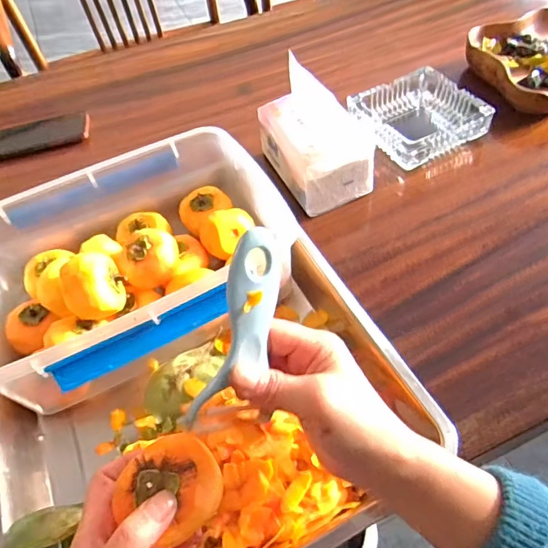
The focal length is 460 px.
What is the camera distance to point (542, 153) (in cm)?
63.4

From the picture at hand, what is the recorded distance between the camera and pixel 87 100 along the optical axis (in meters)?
0.81

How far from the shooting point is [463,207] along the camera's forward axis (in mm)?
561

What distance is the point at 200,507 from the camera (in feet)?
0.87

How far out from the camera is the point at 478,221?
545 mm

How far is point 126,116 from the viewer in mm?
776

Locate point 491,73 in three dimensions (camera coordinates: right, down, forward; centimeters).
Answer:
(33.7, -31.0, 68.9)

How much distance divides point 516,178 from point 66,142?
67.2 centimetres

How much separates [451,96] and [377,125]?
5.25 inches

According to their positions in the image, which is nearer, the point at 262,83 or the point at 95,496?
the point at 95,496

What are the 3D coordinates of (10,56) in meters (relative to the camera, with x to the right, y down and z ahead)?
(-0.583, -0.484, 1.081)

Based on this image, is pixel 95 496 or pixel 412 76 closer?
pixel 95 496

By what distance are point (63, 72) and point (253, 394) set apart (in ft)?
2.82

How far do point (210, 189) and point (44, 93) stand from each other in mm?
480

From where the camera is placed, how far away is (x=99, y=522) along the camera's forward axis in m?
0.28

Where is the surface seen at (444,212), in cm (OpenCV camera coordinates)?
(21.5, -7.7, 56.1)

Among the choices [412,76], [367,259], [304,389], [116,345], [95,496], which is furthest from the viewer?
[412,76]

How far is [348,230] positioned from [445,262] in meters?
0.12

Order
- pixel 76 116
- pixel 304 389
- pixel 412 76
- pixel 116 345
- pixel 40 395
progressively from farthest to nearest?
1. pixel 76 116
2. pixel 412 76
3. pixel 40 395
4. pixel 116 345
5. pixel 304 389

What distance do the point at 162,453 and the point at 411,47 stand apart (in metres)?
0.78

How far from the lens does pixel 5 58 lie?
1.08 m

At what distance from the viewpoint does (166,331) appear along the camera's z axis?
0.41 m

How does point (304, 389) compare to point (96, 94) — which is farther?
point (96, 94)
